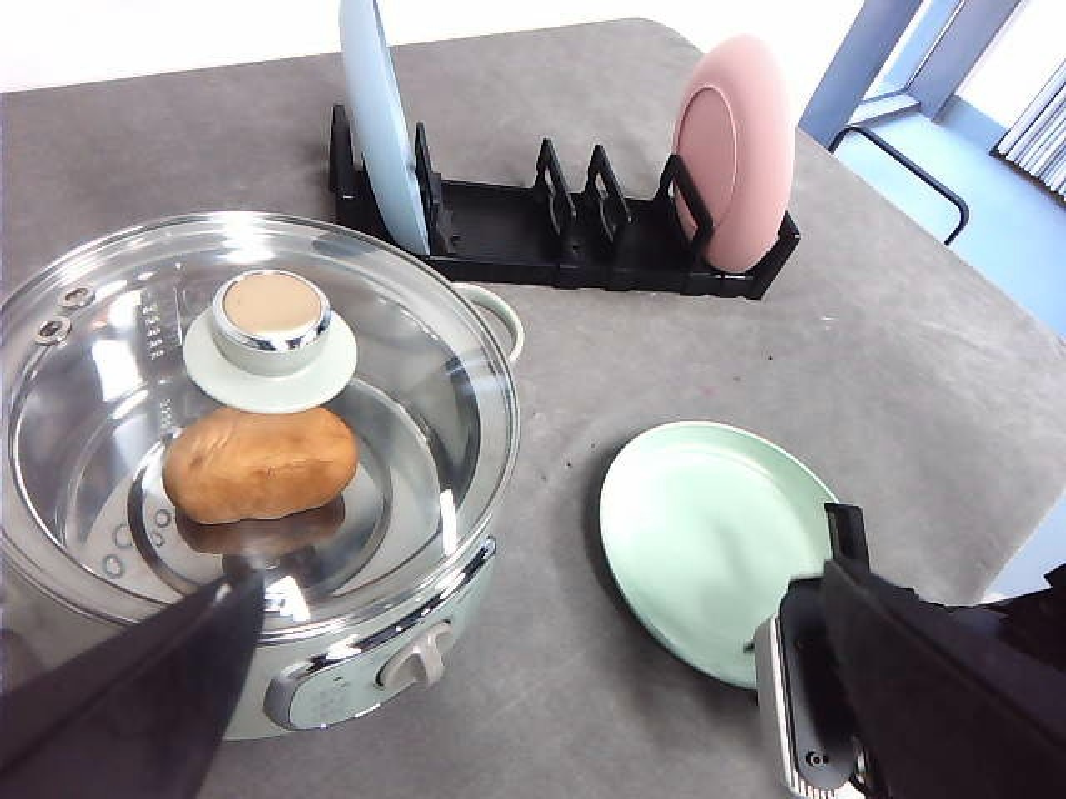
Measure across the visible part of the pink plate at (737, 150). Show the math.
True size: about 19.7 cm
Edge pixels: (733, 37), (733, 273)
Apparent size = 273 - 37 = 236 px
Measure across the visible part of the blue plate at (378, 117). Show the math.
True size: about 3.7 cm
Edge pixels: (352, 134), (406, 122)
Apparent size = sqrt((406 - 352)^2 + (134 - 122)^2) = 55 px
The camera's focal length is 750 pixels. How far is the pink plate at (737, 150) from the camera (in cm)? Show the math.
Depth = focal length * true size / apparent size = 750 * 19.7 / 236 = 62.6 cm
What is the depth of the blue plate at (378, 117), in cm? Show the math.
Depth = focal length * true size / apparent size = 750 * 3.7 / 55 = 50.5 cm
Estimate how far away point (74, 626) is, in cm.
29.1
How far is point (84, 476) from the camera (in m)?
0.379
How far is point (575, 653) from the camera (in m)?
0.468
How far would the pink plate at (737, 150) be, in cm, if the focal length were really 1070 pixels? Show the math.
Depth = focal length * true size / apparent size = 1070 * 19.7 / 236 = 89.3 cm
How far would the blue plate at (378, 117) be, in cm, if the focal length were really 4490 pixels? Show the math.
Depth = focal length * true size / apparent size = 4490 * 3.7 / 55 = 302.1 cm
